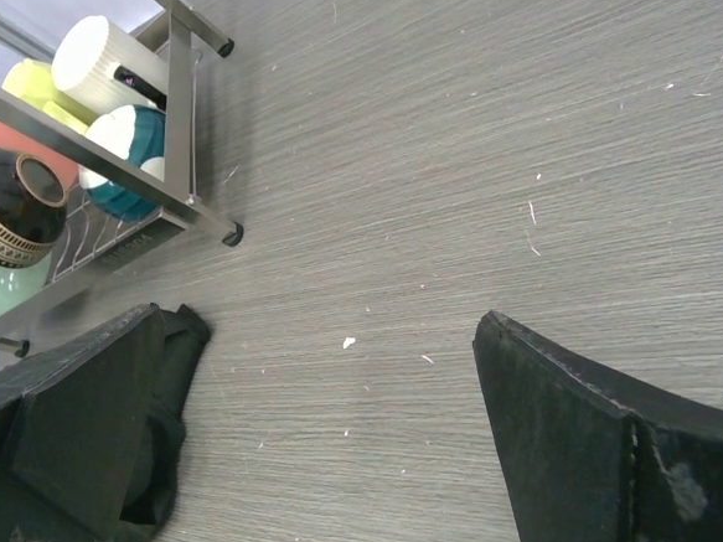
Question: Which way should the camera turn, left or right, for the bowl at (3,202) to still be visible after whatever is at the centre of the current view has left the frame?
Answer: Left.

Question: Is the claim 'the ribbed white mug is not on the right side of the photo' correct?
Answer: Yes.

